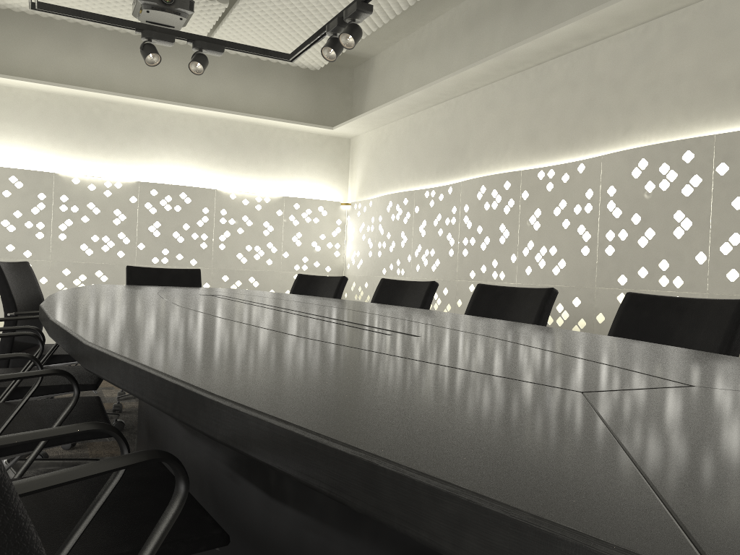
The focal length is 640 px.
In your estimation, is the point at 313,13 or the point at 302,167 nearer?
the point at 313,13

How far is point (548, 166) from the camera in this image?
11.5 feet

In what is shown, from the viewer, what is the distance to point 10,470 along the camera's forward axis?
2.06 m

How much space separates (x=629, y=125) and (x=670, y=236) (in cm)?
64

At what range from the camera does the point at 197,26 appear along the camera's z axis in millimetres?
4625

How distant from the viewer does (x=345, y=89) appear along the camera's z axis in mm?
5919

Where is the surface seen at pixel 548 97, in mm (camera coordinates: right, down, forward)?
(1003, -1015, 3609)

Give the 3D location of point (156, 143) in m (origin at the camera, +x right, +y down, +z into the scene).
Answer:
(-1.73, -1.08, 5.18)

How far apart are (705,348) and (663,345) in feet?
0.98

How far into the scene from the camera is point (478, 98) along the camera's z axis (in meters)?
4.20

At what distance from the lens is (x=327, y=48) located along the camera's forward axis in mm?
3320

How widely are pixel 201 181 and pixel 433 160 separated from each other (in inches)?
78.5

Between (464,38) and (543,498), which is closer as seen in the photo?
(543,498)

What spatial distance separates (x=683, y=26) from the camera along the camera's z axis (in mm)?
2852

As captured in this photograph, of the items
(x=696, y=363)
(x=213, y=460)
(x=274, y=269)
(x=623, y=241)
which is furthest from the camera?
(x=274, y=269)

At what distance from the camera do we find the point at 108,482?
32.4 inches

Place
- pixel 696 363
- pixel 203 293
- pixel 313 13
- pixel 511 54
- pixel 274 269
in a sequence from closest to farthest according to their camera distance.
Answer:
pixel 696 363
pixel 203 293
pixel 511 54
pixel 313 13
pixel 274 269

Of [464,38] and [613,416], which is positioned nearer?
[613,416]

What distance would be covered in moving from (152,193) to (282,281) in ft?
4.21

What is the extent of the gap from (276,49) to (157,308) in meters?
3.85

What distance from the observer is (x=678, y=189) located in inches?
108

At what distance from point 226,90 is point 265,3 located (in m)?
1.38

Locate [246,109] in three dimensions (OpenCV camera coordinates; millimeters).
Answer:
(-1059, -1444, 5509)
